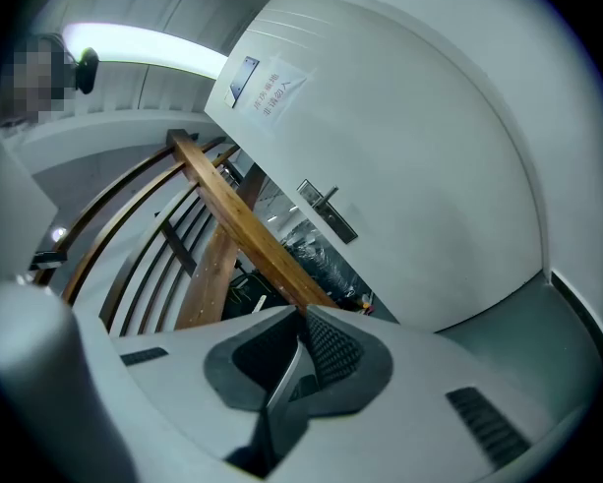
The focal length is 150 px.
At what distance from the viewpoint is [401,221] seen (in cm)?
53.7

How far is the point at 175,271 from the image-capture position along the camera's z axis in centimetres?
162.1

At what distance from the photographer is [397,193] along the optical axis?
1.631 ft

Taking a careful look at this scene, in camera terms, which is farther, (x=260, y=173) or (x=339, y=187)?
(x=260, y=173)

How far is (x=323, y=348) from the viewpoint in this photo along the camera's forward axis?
0.085m

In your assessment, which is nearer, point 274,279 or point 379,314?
point 274,279

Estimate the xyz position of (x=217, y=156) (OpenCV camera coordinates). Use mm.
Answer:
(-855, -863, 1269)

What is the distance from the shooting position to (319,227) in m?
0.712

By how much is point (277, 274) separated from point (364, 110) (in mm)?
889

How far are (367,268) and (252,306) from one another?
99.1 cm

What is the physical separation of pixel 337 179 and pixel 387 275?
1.692ft

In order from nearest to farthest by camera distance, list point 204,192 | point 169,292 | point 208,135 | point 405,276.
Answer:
point 405,276 < point 204,192 < point 208,135 < point 169,292

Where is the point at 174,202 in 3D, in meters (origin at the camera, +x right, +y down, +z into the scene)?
(-0.713, -0.217, 0.666)

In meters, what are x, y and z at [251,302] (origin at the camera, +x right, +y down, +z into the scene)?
(-0.431, 0.530, 1.200)

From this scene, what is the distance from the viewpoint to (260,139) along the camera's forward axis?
635 mm

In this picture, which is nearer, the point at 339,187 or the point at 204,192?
the point at 339,187

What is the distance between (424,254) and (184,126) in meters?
1.900

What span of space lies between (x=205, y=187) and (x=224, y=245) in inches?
16.00

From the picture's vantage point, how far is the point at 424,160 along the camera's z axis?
1.301 ft

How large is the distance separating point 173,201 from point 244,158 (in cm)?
322.1

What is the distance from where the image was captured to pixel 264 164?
0.687m

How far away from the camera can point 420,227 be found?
508 mm

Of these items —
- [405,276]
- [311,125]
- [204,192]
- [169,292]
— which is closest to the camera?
[311,125]
